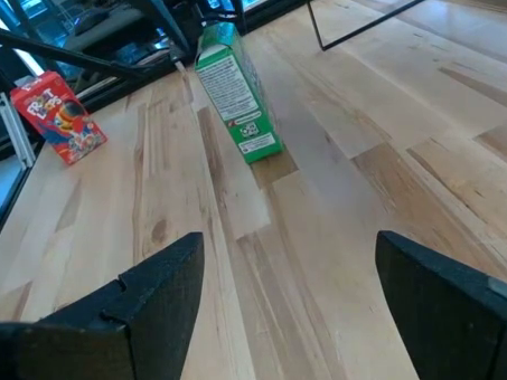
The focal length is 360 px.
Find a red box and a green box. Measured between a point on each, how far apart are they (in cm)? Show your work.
Red box: pixel (47, 104), depth ≈ 52.8 cm
Green box: pixel (224, 66), depth ≈ 31.8 cm
Offset across the image ≈ 28.1 cm
Depth offset = 52.8 − 31.8 = 21.0 cm
Straight-line distance = √(offset across the image² + depth offset²) = √(28.1² + 21.0²) = 35.1 cm
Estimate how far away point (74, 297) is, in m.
0.347
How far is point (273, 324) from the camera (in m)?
0.247
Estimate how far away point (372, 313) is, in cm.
22.6
